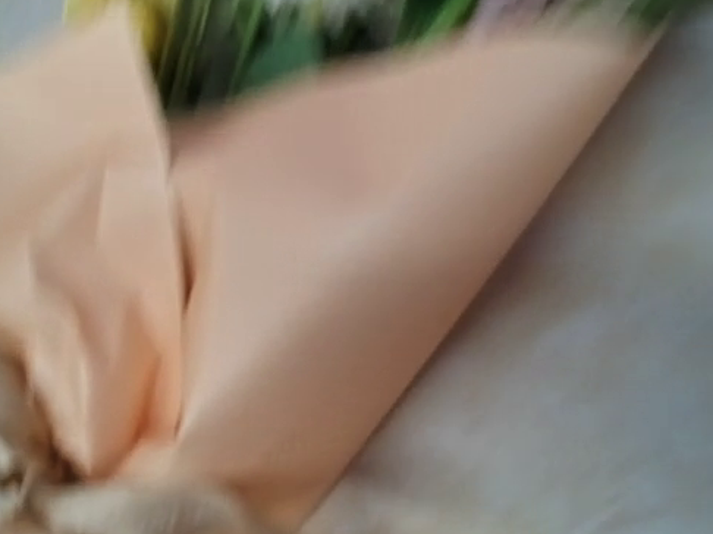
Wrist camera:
Which one is deeper in the image, the point at [56, 154] or the point at [286, 301]?
The point at [56, 154].

Please report the distance between the lens and the point at [188, 195].
0.224 m.

How far away from the viewer does the point at [44, 28] sit?
0.481 m.

Quick check: how far is the point at [286, 301] from the point at [188, 195]?
0.052 m.

Looking at this photo, is the point at [603, 349] farther from the camera than the point at [641, 53]? Reply YES or NO.
YES.

